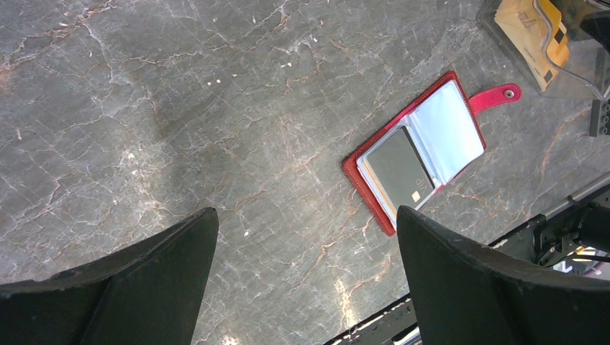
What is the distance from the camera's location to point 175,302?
0.10 meters

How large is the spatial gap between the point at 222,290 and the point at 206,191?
0.309 feet

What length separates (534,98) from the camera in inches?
15.02

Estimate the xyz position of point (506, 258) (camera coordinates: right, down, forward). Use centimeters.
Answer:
(5.5, 2.4, 8.6)

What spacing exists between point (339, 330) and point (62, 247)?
0.27 m

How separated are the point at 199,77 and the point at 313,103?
0.317 feet

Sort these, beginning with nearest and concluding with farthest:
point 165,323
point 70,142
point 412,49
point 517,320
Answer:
point 517,320 < point 165,323 < point 70,142 < point 412,49

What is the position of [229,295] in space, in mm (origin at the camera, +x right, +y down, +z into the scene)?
(-74, 113, 286)

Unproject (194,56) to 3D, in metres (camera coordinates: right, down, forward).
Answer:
(-0.087, -0.089, 0.235)

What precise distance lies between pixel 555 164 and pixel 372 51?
33.0cm

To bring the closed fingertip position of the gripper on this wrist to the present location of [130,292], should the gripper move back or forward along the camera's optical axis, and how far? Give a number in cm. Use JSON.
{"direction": "back", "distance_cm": 7.3}

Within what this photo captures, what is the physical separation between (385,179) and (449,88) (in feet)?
0.38

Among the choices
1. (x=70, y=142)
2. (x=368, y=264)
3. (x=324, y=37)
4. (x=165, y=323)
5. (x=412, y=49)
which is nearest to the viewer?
(x=165, y=323)

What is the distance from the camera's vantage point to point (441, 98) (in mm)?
317

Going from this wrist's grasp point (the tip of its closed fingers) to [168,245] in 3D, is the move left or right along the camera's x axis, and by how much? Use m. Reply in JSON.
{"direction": "left", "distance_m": 0.042}

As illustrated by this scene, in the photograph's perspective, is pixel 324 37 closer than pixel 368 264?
Yes

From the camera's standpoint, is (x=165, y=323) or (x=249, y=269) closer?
(x=165, y=323)

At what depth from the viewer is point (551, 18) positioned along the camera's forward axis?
0.34 m

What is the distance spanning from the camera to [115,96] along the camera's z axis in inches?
8.70

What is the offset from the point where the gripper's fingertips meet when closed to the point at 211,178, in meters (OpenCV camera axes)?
(-0.080, -0.014, 0.109)

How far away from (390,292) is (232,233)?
0.20 m

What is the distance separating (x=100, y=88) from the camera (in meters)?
0.22

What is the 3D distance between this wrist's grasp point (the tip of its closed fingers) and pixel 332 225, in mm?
167

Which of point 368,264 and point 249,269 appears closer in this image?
point 249,269

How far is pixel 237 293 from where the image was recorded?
288mm

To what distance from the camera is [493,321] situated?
0.07m

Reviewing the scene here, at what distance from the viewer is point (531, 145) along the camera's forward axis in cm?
39.9
